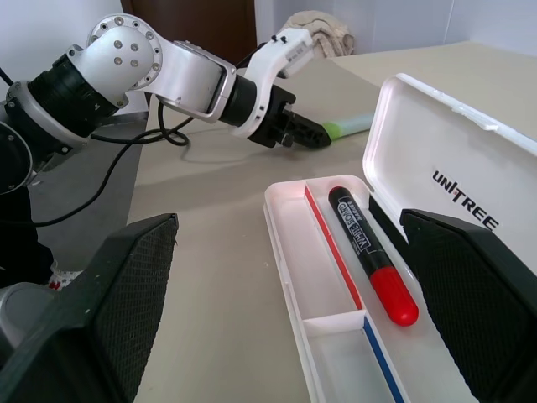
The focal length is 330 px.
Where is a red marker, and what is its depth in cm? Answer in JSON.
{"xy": [399, 306], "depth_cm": 19.4}
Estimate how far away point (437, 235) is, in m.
0.083
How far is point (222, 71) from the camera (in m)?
0.290
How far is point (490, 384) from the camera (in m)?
0.065
